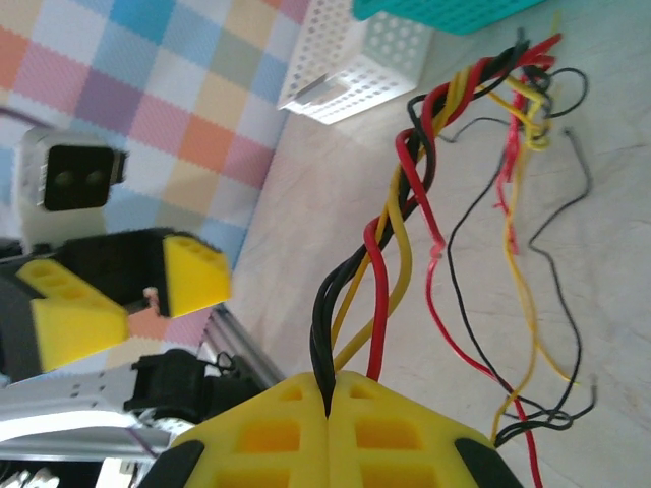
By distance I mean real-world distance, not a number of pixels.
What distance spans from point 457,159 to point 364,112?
0.204m

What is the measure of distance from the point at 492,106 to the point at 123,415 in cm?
48.0

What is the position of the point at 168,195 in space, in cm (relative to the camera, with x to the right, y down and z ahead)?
(-28.6, -9.3, 74.9)

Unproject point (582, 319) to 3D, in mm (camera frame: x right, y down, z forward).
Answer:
(148, 42, 223)

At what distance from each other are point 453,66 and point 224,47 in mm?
529

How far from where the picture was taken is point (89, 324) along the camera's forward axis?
178mm

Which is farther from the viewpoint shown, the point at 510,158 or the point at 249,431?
the point at 510,158

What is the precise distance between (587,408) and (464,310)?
99mm

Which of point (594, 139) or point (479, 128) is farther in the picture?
point (479, 128)

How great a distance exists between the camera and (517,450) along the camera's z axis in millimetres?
232

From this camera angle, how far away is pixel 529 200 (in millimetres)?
274

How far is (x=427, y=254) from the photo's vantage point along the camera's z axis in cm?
34.3

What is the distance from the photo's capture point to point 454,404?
27.7cm

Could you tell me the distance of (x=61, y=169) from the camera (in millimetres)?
218

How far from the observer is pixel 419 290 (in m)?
0.338

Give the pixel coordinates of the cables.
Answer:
(403, 194)

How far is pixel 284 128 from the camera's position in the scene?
768 mm

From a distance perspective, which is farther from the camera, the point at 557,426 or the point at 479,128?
the point at 479,128
